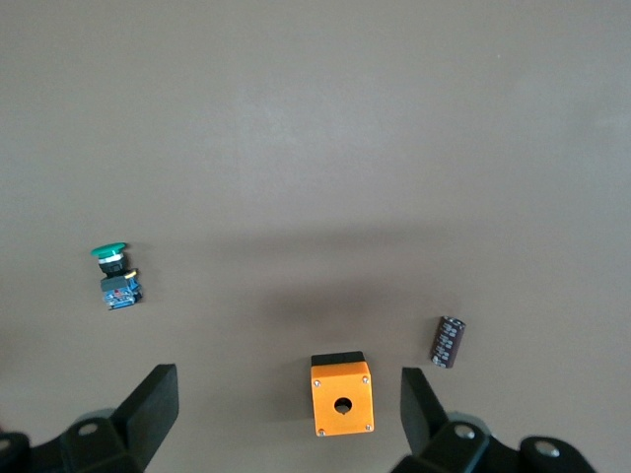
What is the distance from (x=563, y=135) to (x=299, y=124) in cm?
33.6

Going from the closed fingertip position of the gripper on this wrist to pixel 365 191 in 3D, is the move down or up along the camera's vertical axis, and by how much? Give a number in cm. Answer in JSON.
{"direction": "up", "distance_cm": 11.9}

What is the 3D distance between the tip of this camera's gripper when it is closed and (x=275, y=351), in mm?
368

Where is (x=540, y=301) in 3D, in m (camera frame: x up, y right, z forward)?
(-0.086, 0.304, 0.517)

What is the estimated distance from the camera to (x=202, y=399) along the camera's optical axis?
0.524 m

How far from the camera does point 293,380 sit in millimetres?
524

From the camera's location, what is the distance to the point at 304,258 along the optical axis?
1.629 ft

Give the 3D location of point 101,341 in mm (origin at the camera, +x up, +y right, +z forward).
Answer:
(-138, -290, 505)

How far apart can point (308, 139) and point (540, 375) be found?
0.461m

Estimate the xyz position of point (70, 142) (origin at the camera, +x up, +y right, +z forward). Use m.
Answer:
(0.117, -0.304, 0.464)

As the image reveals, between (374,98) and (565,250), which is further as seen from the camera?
(565,250)

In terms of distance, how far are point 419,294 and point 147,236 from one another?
14.27 inches

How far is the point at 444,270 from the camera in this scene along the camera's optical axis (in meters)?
0.505

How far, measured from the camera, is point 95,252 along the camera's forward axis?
456 mm

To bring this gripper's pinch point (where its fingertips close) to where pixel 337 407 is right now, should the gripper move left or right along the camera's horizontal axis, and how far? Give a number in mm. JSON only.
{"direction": "right", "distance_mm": 35}

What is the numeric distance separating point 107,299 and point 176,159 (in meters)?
0.193

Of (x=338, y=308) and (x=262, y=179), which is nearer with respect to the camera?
(x=262, y=179)

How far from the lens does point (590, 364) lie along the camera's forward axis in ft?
1.754

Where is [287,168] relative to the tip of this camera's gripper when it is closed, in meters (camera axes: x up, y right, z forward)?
(0.146, -0.027, 0.314)

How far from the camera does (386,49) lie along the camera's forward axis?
459 millimetres

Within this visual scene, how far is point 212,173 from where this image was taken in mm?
476

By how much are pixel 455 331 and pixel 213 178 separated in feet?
1.199

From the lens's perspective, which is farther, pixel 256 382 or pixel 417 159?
pixel 256 382

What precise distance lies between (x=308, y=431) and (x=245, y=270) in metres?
0.249

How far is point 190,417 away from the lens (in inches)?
20.76
